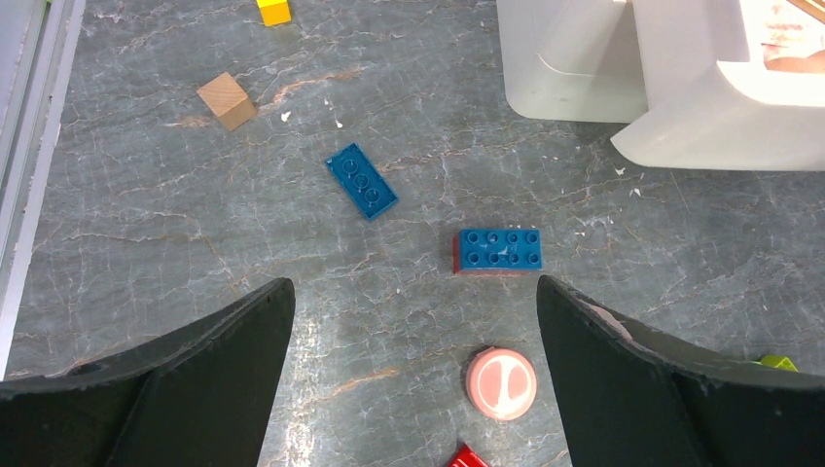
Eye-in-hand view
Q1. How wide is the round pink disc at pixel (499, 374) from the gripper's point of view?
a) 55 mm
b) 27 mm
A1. a) 55 mm

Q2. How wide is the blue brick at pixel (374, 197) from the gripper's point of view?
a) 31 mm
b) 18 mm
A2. a) 31 mm

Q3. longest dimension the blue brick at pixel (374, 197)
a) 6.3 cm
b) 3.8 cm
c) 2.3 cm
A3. a) 6.3 cm

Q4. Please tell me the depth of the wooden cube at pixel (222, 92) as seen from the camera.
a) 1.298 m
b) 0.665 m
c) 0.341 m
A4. c) 0.341 m

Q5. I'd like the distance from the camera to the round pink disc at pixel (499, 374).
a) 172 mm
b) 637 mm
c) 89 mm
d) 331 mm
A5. d) 331 mm

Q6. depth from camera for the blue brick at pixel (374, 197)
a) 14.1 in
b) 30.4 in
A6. a) 14.1 in

